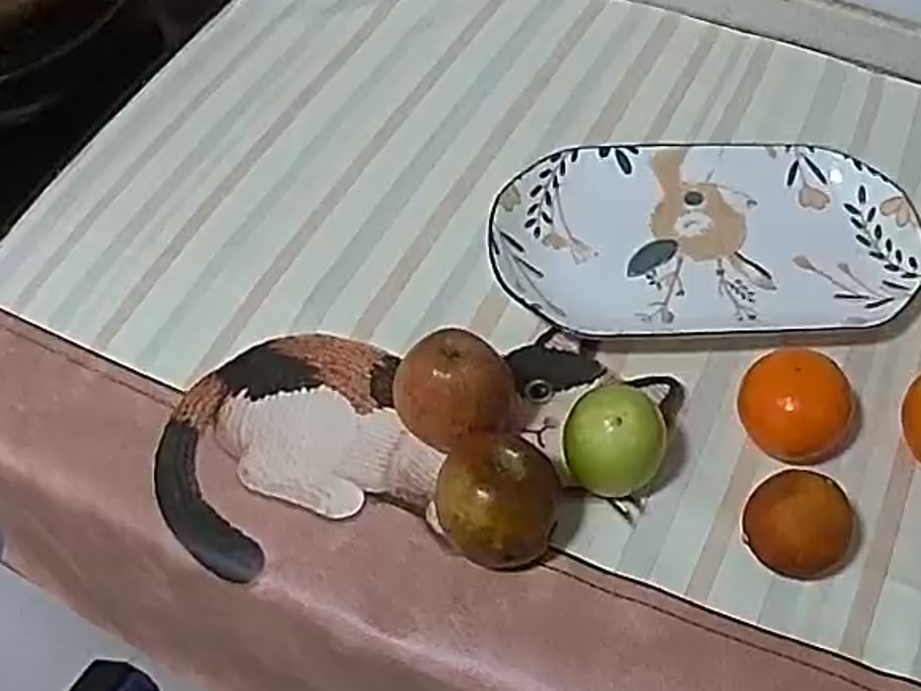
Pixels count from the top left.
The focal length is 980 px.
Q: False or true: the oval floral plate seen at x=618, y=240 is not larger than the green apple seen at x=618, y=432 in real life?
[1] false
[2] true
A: 1
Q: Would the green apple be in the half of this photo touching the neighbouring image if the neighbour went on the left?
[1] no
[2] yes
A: 1
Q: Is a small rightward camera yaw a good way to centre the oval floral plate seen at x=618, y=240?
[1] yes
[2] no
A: 1
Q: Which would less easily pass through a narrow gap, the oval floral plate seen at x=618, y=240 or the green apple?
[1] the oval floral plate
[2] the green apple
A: 1
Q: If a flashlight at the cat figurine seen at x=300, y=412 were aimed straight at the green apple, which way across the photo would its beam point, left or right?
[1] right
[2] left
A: 1
